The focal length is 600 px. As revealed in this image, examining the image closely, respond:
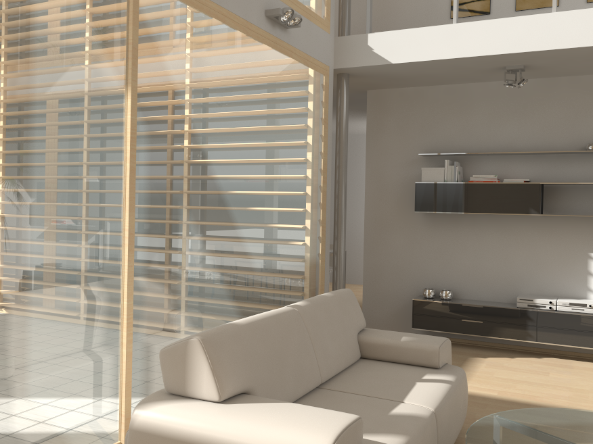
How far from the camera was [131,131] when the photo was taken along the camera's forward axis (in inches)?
126

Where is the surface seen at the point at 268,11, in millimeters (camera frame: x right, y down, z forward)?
(-209, -1569, 4442)

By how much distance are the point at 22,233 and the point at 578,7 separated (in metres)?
5.41

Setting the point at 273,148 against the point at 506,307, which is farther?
the point at 506,307

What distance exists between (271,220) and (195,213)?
0.99 meters

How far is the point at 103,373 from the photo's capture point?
3.12m

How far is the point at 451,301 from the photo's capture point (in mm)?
6052

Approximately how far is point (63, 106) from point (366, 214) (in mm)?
4334

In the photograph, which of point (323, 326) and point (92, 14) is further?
point (323, 326)

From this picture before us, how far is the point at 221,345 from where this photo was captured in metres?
2.56

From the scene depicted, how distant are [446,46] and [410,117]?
1.33 metres

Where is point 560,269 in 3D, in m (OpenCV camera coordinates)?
(2.56, 0.46, 5.84)

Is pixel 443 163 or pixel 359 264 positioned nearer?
pixel 443 163

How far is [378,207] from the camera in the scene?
21.8 feet

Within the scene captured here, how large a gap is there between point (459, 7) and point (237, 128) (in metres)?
3.33

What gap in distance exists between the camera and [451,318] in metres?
6.01

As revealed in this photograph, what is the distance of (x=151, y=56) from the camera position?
333cm

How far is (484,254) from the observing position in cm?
615

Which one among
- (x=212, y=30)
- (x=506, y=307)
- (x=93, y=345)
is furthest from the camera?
(x=506, y=307)

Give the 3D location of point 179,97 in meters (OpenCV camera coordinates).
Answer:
(-0.70, -0.74, 3.57)

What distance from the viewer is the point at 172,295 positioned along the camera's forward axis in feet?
11.7

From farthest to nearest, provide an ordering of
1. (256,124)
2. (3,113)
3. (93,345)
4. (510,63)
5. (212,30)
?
(510,63) > (256,124) > (212,30) > (93,345) > (3,113)

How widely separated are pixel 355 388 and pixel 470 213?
3.18 metres
